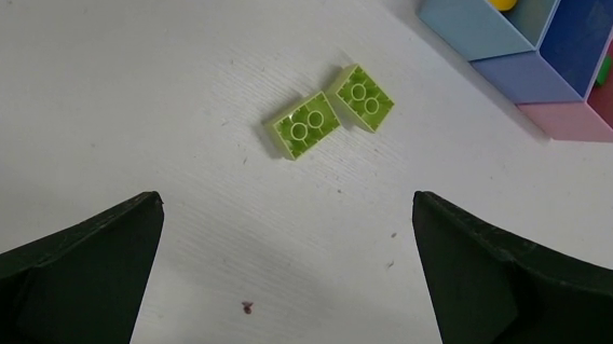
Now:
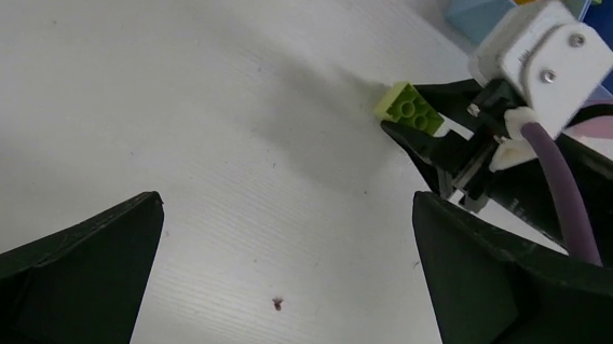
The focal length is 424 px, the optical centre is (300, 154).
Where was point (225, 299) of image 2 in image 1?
[191, 302]
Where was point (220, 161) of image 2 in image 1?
[188, 155]
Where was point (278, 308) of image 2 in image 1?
[248, 312]
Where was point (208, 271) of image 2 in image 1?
[174, 272]
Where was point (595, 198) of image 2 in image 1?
moved
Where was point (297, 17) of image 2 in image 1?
[270, 10]
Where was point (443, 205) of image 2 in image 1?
on the gripper
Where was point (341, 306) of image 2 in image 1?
[313, 309]
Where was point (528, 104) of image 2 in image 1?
moved
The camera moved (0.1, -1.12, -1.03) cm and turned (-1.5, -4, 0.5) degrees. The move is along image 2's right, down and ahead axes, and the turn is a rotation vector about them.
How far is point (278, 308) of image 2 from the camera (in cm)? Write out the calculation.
In image 1: (248, 312)
Lens distortion: small
Corrected for the turn = (248, 312) rotated by (1.5, 4, -0.5) degrees = (279, 299)
Disparity in y = 299 − 308 = -9 px, too small to triangulate
Estimated depth ≈ 34.1 cm
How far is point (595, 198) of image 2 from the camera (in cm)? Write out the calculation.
In image 1: it moved, so can't triangulate
Estimated depth ≈ 22.0 cm
